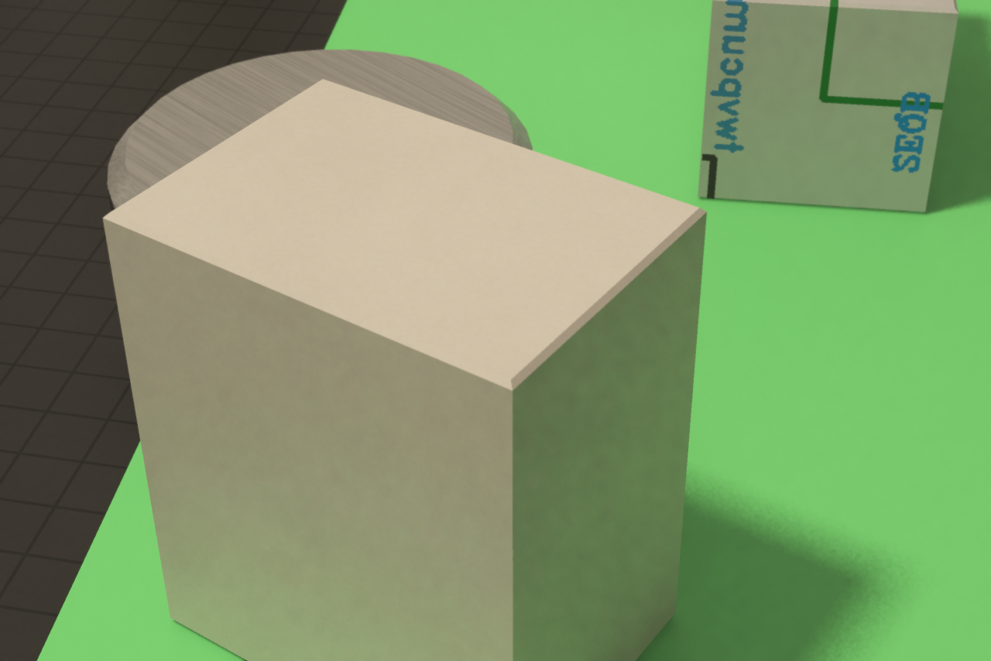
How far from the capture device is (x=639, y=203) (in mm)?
239

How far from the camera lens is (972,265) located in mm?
368

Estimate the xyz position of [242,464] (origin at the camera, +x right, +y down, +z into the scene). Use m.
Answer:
(-0.037, 0.019, 0.249)

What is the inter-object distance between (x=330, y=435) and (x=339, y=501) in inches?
0.46

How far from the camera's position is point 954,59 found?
1.455 feet

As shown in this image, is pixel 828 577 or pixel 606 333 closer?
pixel 606 333

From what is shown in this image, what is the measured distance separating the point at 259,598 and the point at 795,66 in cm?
17.3

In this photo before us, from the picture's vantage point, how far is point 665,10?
0.47 metres

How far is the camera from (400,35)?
456 millimetres

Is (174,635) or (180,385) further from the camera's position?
(174,635)

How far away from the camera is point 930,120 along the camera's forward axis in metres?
0.37

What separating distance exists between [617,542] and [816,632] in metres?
0.05

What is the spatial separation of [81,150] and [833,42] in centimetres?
17.9

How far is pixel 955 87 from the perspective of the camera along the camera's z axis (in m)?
0.43

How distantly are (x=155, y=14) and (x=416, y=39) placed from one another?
76mm

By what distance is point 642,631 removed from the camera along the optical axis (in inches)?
10.82

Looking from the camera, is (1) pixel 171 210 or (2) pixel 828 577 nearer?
(1) pixel 171 210

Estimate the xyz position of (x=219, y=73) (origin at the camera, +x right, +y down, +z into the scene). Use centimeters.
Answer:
(-5.9, -5.5, 36.6)

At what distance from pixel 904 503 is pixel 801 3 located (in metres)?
0.11

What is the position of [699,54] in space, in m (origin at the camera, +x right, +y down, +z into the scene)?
(0.053, -0.072, 0.446)

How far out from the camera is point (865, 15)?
14.09 inches

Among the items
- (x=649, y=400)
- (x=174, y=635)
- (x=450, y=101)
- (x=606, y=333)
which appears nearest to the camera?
(x=606, y=333)

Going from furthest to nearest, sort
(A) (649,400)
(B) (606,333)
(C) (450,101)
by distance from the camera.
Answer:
(C) (450,101) > (A) (649,400) > (B) (606,333)
